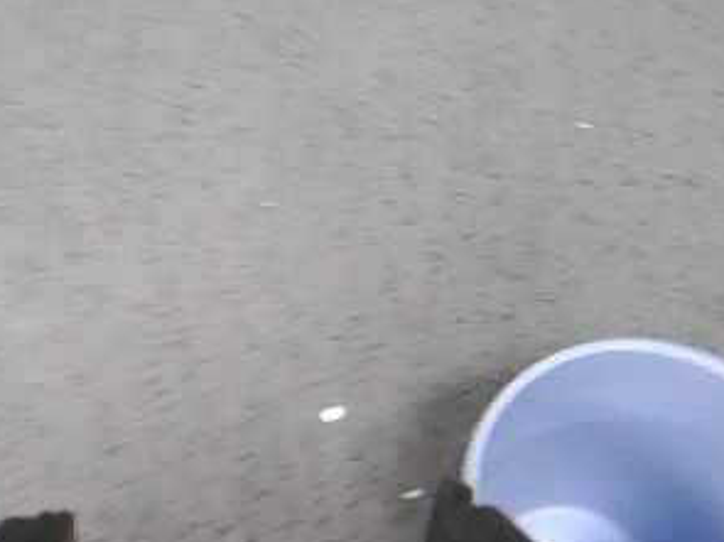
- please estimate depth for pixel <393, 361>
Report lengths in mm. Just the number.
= 395
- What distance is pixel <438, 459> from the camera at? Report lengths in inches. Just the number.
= 15.0
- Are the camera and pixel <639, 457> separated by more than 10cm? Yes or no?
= yes
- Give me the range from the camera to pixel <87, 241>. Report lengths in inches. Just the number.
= 16.2
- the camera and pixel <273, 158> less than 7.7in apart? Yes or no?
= no
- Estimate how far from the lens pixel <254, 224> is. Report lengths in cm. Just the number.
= 41.6
